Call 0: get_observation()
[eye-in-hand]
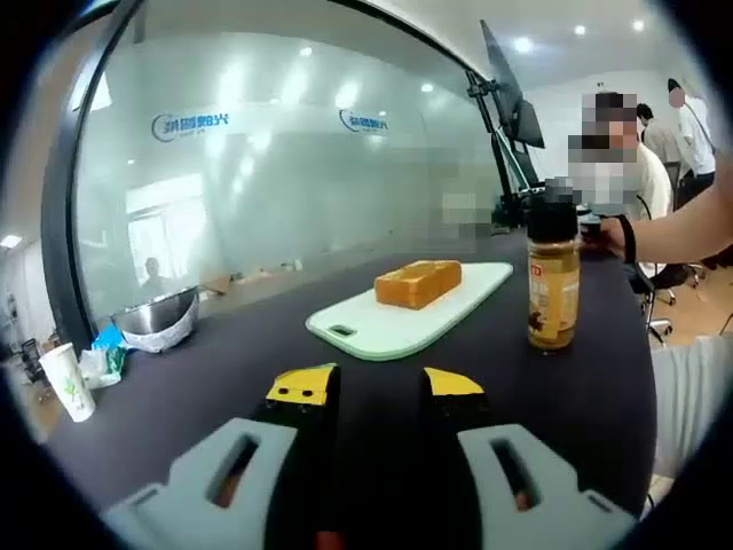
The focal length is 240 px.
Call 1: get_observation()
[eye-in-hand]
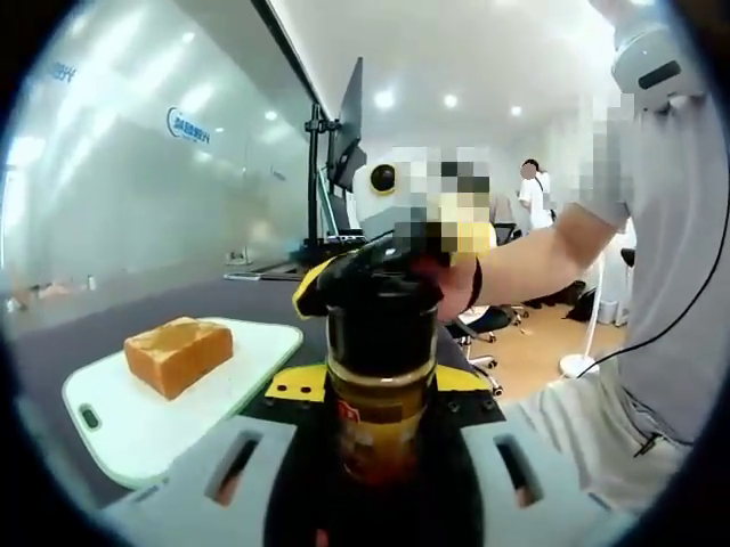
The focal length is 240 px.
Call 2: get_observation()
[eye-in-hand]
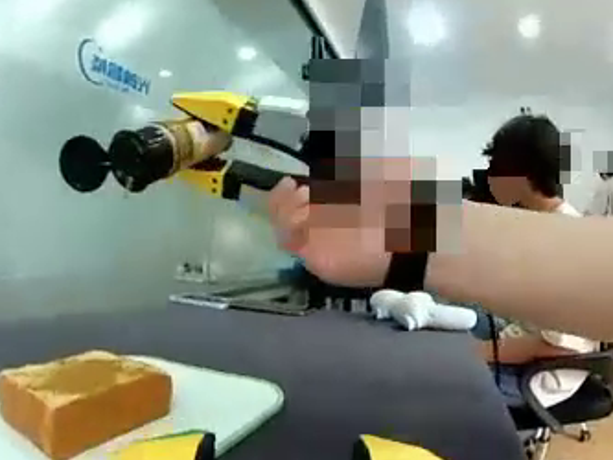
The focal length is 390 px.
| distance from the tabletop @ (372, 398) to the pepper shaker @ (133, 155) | 10.2in |
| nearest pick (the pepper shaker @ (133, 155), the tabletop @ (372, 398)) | the pepper shaker |
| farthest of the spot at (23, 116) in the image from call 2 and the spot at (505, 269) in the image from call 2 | the spot at (23, 116) in the image from call 2 |
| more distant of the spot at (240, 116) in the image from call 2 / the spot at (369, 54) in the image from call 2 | the spot at (369, 54) in the image from call 2 |
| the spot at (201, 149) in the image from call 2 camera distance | 10.6in |
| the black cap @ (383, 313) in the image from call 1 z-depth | 2.8in |
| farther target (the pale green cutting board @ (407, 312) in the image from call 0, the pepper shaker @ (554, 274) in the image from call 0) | the pale green cutting board |
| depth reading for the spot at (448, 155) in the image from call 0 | 49.8in |
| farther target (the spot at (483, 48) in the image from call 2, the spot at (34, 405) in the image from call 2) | the spot at (483, 48) in the image from call 2 |
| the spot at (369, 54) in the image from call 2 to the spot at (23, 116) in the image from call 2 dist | 30.0in |
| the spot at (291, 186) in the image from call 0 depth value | 26.6in |
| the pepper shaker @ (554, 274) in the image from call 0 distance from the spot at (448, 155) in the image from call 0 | 53.3in |
